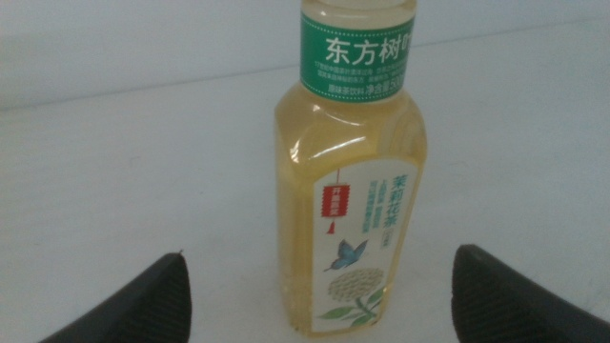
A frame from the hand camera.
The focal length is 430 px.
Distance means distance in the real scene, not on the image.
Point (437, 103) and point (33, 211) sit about 37 cm from each other.
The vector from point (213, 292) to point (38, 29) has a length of 30 cm.
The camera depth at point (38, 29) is 39 cm.
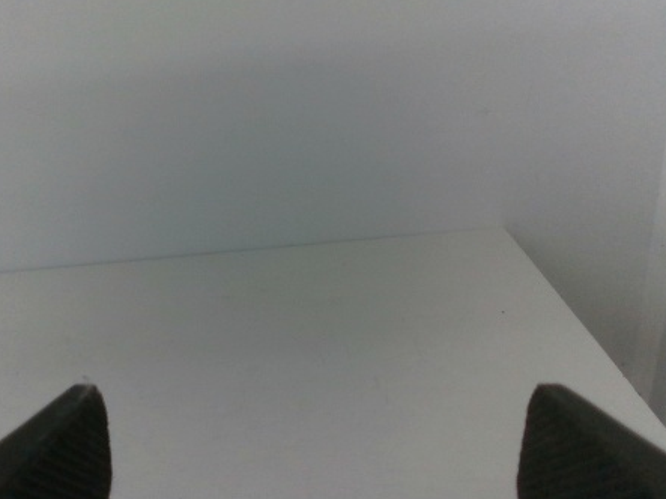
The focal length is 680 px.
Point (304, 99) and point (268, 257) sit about 15 cm from each other.
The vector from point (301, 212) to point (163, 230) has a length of 13 cm.
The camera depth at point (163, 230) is 65 cm.
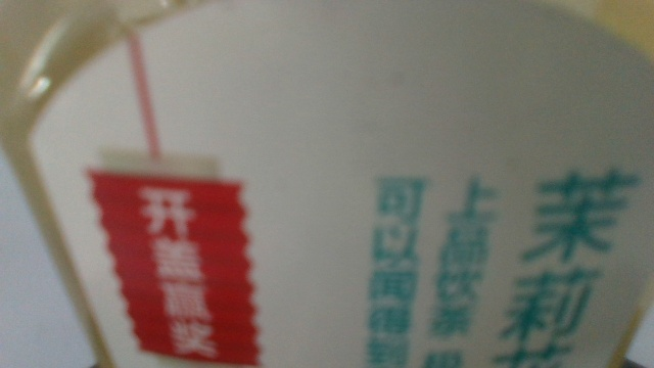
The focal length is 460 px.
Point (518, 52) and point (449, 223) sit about 4 cm from each other.
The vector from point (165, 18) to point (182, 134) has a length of 3 cm.
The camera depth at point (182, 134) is 10 cm.
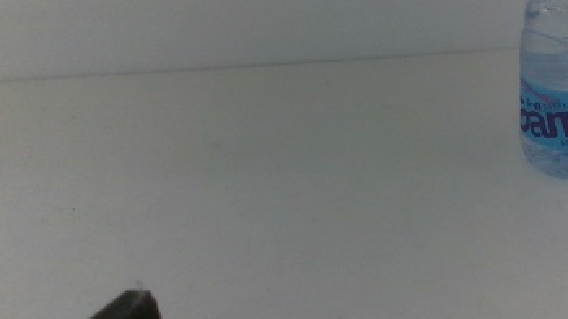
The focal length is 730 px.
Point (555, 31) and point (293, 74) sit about 27 cm from each other.
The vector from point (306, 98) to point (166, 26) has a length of 16 cm.
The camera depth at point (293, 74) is 62 cm.
